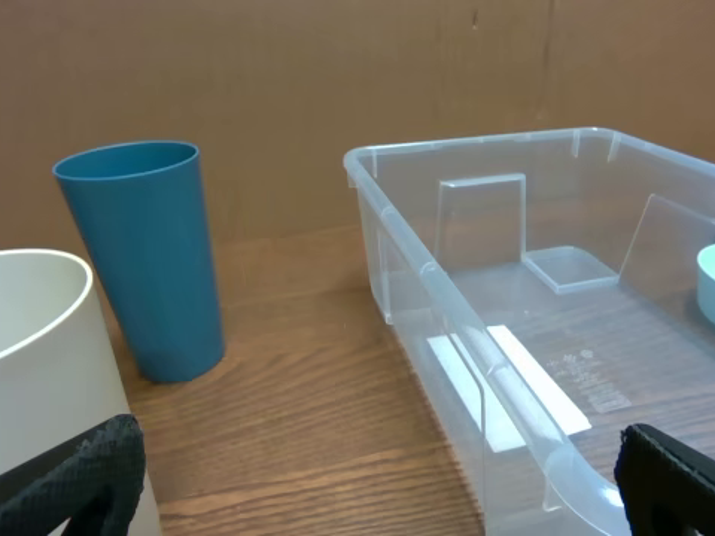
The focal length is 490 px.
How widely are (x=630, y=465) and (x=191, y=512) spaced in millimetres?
259

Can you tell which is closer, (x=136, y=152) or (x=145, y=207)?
(x=145, y=207)

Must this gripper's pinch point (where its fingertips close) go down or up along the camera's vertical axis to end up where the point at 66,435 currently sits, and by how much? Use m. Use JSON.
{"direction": "down", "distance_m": 0.023}

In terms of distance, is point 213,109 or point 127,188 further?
point 213,109

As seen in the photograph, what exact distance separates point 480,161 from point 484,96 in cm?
18.5

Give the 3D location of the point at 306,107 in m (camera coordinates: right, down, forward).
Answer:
(-0.059, -0.185, 0.565)

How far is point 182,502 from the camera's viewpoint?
0.931ft

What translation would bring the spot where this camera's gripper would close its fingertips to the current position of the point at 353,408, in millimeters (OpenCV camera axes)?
(-7, 66, 248)

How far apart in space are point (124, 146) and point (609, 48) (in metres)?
0.58

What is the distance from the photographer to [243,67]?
53.4 centimetres

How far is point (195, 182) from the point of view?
13.09 inches

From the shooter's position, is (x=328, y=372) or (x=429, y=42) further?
(x=429, y=42)

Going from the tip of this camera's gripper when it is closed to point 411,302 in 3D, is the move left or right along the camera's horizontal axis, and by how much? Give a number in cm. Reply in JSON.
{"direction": "right", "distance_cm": 3.0}

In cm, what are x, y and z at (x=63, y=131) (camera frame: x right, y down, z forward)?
(-31.2, -14.5, 53.1)

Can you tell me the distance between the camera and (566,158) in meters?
0.47

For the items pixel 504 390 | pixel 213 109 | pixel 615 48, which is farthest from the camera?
pixel 615 48

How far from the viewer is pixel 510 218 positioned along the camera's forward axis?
0.49 meters

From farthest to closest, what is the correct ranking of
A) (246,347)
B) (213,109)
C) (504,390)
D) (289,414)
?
(213,109), (246,347), (289,414), (504,390)

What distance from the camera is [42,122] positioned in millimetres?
523

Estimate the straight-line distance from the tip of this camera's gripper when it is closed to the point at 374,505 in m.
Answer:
0.20

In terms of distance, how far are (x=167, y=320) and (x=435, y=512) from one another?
22.1 cm

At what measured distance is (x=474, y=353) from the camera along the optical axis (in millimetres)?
185

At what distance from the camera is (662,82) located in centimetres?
63.3

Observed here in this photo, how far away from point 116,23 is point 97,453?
0.53 meters

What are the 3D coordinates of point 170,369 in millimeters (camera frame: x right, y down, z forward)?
(-141, 77, 374)

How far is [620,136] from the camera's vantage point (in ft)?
1.51

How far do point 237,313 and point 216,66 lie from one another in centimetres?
27.1
